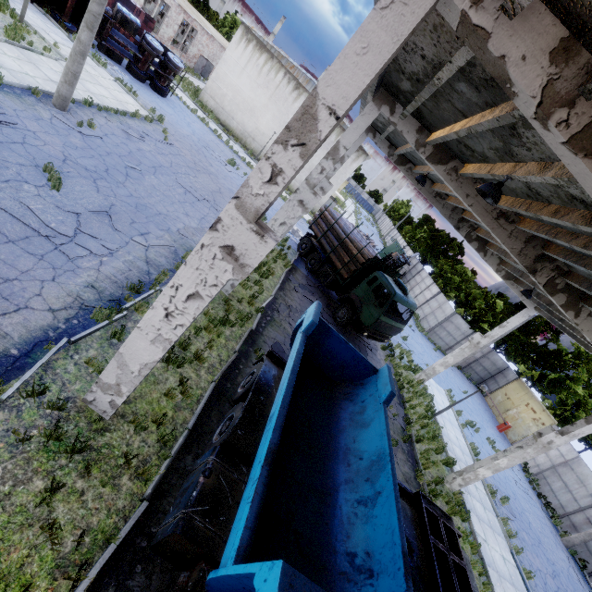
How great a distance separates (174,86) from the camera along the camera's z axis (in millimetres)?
27609

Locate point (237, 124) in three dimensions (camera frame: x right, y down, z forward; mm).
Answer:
(-5984, -17481, 30156)

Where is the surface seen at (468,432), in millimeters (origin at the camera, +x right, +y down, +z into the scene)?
(11474, 9075, 19688)

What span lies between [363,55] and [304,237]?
56.8 ft

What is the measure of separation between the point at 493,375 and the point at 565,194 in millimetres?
32309

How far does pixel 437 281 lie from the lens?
126 ft

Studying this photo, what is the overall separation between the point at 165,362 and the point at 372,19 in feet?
24.0

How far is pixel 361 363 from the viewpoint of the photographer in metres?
8.25

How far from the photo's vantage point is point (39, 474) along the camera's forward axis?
4500 mm

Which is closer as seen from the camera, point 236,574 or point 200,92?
point 236,574

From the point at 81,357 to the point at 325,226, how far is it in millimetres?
15030

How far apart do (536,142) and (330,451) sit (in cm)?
675

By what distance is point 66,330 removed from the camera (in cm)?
619

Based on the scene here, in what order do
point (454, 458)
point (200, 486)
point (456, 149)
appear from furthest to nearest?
point (454, 458) → point (456, 149) → point (200, 486)

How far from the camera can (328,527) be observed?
201 inches

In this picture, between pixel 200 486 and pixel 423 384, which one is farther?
pixel 423 384

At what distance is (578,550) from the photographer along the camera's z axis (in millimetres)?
18031

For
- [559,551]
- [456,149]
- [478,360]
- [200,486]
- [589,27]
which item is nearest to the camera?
[589,27]

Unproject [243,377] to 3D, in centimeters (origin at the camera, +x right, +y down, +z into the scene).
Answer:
(-149, 233, 844)

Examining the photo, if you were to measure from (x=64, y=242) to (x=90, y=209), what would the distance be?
1.91m

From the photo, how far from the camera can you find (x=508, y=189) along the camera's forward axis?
7367 millimetres

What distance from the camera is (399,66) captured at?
5973 millimetres

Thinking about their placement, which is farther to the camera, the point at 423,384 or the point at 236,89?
the point at 236,89
